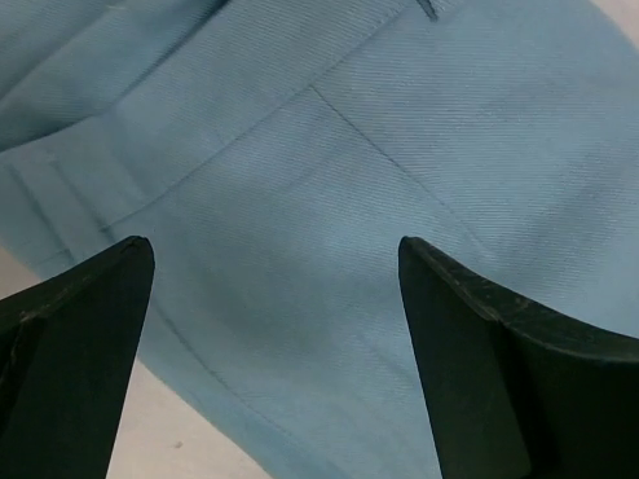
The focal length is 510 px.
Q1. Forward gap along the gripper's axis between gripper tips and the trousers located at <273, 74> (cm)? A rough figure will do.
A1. The forward offset of the trousers located at <273, 74> from the gripper's fingertips along the gripper's pointing direction is 8 centimeters.

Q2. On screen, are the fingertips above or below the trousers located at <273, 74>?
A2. In the camera image, the fingertips are below the trousers located at <273, 74>.

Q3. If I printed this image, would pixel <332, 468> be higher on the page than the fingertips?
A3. No.

